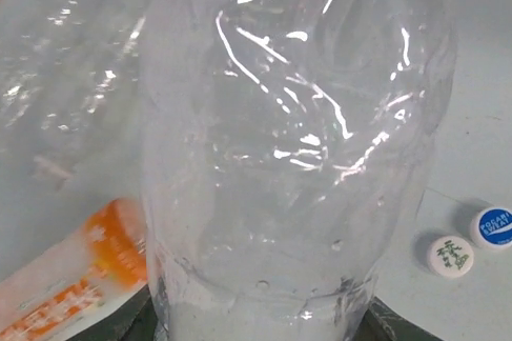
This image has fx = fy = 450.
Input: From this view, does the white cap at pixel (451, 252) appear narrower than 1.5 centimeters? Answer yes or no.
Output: no
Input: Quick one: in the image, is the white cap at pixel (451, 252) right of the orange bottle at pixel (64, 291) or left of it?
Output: right
